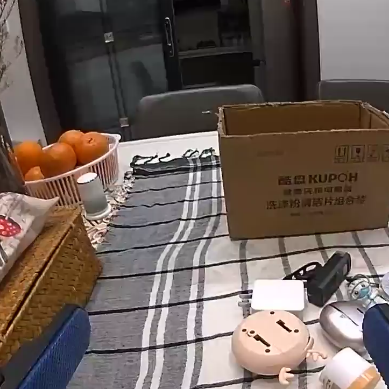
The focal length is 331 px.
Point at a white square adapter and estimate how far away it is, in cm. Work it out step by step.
Position in the image: (279, 295)
Edge pixels: (251, 294), (306, 296)
Size in pixels = √((306 − 251)² + (296 − 294)²) = 55 px
Physical size ≈ 5.7 cm
Distance = focal length × physical size / size in pixels = 331 × 5.7 / 55 = 34.3 cm
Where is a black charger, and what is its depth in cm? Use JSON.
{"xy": [330, 276], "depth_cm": 33.6}
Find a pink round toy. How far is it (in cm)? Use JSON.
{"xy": [272, 339], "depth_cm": 26.8}
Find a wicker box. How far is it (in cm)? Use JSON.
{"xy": [24, 293], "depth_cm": 25.5}
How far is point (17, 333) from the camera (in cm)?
23.0
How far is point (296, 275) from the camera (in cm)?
36.2
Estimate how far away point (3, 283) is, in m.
0.267
